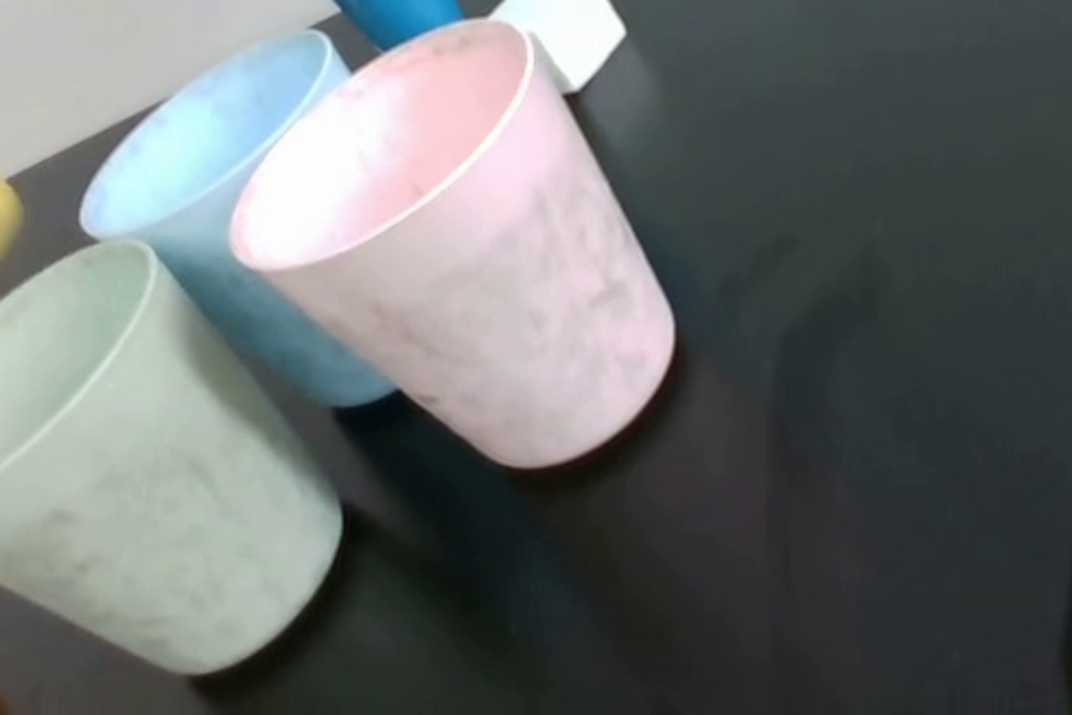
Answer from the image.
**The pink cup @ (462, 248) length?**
around 8.9 centimeters

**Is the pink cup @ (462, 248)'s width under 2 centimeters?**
no

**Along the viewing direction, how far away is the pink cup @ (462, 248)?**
around 22.3 centimeters

